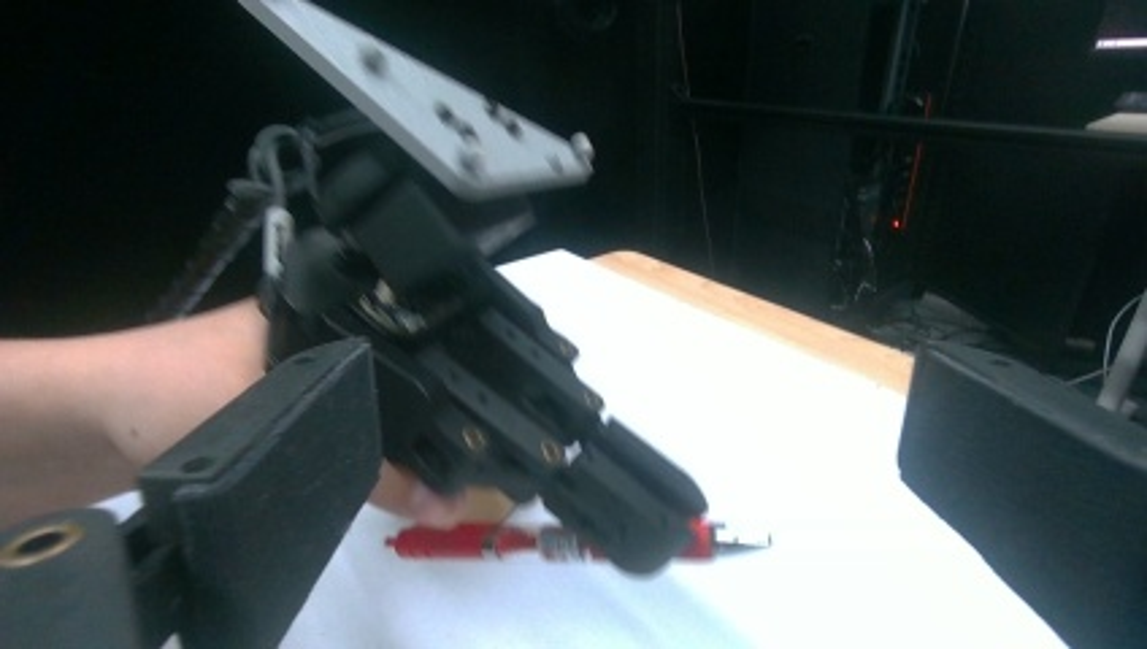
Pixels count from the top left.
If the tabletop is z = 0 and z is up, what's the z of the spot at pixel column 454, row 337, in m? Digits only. 0.149
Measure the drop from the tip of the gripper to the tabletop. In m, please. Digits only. 0.178
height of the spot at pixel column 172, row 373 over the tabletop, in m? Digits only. 0.148
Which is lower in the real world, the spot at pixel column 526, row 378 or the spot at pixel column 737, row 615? spot at pixel column 737, row 615
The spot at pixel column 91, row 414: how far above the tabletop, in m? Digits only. 0.137
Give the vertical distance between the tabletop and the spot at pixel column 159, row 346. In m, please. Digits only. 0.153
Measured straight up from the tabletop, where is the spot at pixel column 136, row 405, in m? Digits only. 0.140
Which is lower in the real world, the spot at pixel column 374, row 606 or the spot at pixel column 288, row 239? spot at pixel column 374, row 606
